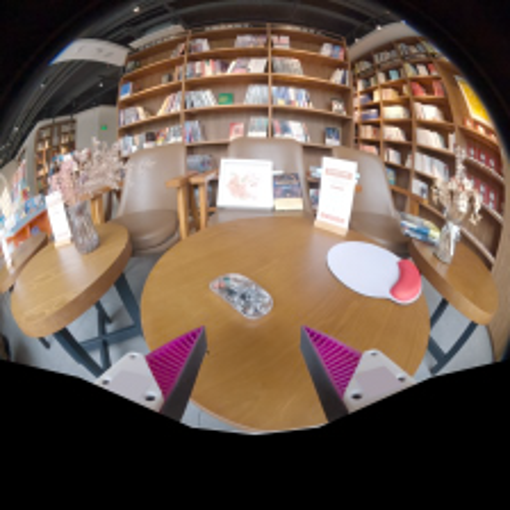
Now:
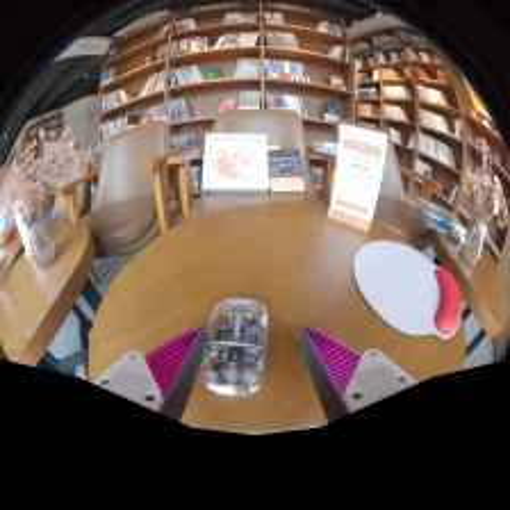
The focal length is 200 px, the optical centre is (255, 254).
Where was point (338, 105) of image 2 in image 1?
[338, 130]
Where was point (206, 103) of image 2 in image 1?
[218, 126]
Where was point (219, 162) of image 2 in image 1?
[232, 184]
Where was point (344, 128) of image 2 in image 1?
[326, 159]
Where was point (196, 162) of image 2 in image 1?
[212, 182]
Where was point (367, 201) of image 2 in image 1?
[343, 213]
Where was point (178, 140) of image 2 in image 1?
[192, 160]
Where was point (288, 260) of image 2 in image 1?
[281, 250]
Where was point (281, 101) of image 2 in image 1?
[286, 127]
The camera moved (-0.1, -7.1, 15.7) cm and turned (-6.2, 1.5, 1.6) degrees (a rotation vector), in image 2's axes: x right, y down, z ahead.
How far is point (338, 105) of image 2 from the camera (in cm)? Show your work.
Match in image 1: (338, 130)
Lens distortion: too large to triangulate
Estimated depth: about 145.4 cm
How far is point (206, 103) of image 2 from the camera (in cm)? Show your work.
Match in image 1: (218, 126)
Lens distortion: too large to triangulate
Estimated depth: about 154.7 cm
